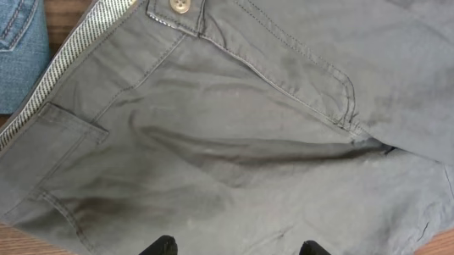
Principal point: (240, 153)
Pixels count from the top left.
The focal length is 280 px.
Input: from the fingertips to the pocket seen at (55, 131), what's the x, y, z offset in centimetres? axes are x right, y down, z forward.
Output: [-14.2, -5.0, 11.6]
